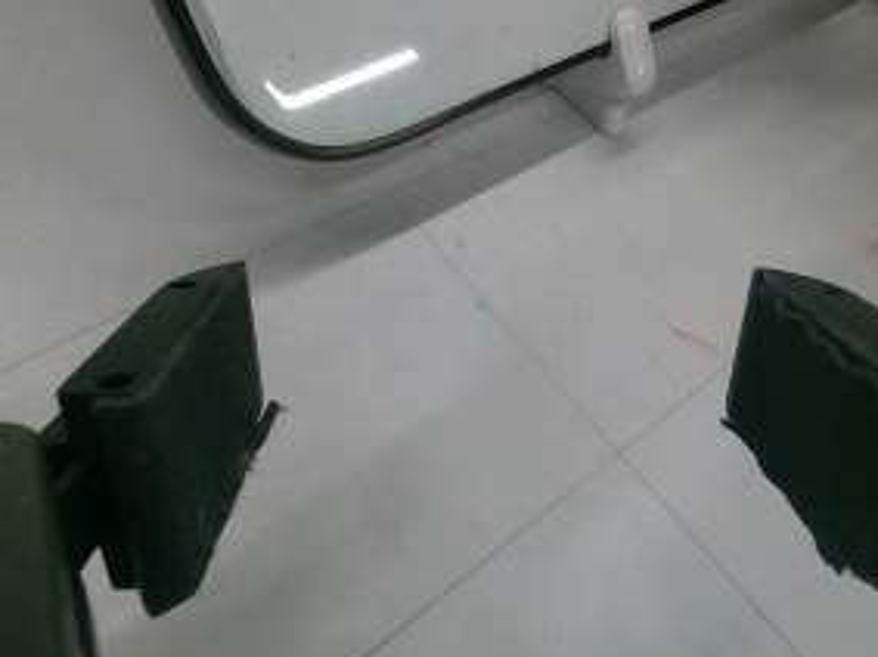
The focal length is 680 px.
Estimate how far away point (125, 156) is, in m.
0.179
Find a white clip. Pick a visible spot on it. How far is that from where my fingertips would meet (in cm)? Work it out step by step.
Where the fingertips would meet: at (486, 343), depth: about 10.8 cm
White clip: at (609, 82), depth: about 19.6 cm
Ahead = object depth - fingertip depth = 19.6 - 10.8 = 8.8 cm
Right of the fingertips: about 4.0 cm
Down from the fingertips: about -8.0 cm
Straight-line distance = sqrt(ahead^2 + right^2 + down^2) = sqrt(8.8^2 + 4.0^2 + (-8.0)^2) = 12.5 cm
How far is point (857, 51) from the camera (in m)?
0.262
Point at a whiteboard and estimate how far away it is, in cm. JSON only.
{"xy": [339, 75], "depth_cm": 14.8}
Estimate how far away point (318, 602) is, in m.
0.133
